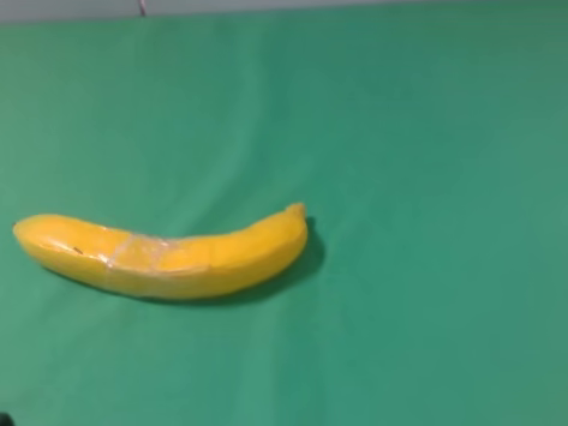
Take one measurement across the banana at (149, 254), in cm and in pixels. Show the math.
Real span ~ 16.6 cm
Edge pixels: (37, 260), (303, 248)
Apparent span = sqrt((303 - 37)**2 + (260 - 248)**2) = 266 px
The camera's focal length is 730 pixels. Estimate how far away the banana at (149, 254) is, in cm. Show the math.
Distance from the camera = focal length * real span / apparent span = 730 * 16.6 / 266 = 45.6 cm
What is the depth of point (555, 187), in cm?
51.2
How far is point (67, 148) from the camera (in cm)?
55.0
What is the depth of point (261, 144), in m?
0.55
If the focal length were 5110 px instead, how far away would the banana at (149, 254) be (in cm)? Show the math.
Distance from the camera = focal length * real span / apparent span = 5110 * 16.6 / 266 = 318.9 cm
